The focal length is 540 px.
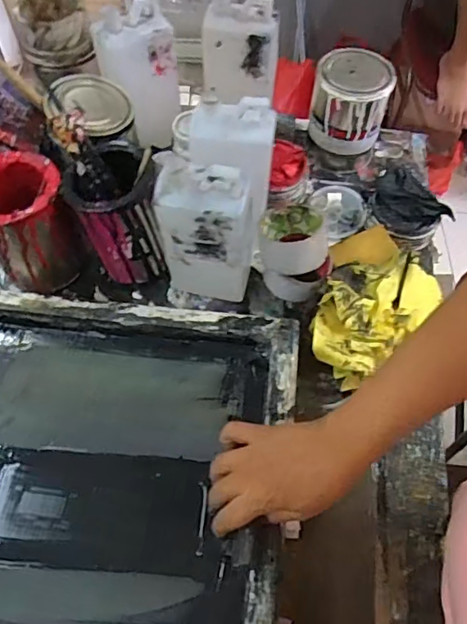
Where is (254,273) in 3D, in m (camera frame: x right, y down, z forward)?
(0.029, -0.052, 0.729)

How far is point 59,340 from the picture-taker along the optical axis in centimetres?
68.8

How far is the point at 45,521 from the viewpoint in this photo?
57.7 centimetres

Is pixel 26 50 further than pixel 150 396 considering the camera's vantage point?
Yes

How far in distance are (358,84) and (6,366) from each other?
0.601 metres

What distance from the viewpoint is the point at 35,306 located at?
67.3cm

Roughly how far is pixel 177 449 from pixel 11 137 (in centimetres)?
43.2

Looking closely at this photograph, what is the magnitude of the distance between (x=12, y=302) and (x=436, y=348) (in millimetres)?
505

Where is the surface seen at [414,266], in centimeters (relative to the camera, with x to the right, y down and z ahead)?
(22.9, -5.7, 67.4)

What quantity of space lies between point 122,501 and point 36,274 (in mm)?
298

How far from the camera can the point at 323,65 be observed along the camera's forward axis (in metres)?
0.770

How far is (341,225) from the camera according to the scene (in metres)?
0.786

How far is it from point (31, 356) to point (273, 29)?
518 mm

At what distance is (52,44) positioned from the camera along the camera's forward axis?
0.719m

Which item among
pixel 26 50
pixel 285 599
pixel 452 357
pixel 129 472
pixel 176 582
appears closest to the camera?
pixel 452 357

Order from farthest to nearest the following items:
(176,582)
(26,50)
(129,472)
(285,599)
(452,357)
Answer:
(285,599) → (26,50) → (129,472) → (176,582) → (452,357)

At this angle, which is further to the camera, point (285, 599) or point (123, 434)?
point (285, 599)

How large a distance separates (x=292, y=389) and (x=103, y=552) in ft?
0.862

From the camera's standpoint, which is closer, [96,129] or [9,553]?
[9,553]

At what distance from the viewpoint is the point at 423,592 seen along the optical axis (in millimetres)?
552

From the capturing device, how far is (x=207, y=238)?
1.915 feet

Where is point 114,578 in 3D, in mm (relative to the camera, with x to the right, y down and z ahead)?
(-121, 270, 547)

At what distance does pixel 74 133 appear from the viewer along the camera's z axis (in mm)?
612
